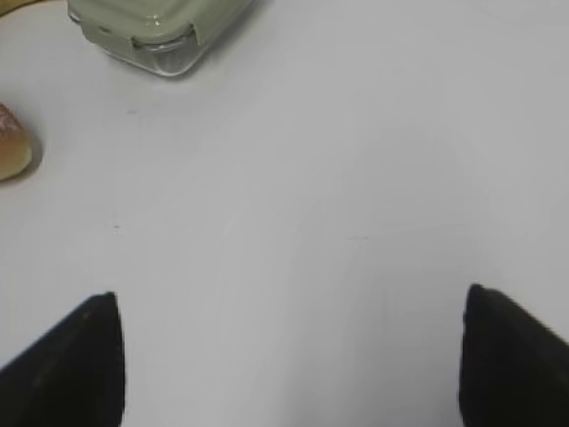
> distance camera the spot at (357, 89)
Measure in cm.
46.3 cm
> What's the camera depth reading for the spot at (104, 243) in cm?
40.8 cm
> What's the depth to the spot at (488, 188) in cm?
40.4 cm
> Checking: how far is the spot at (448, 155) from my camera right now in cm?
42.1 cm
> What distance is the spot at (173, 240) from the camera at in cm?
40.5 cm
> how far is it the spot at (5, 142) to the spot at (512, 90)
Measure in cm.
33.7 cm
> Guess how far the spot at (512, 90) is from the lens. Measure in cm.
44.7 cm
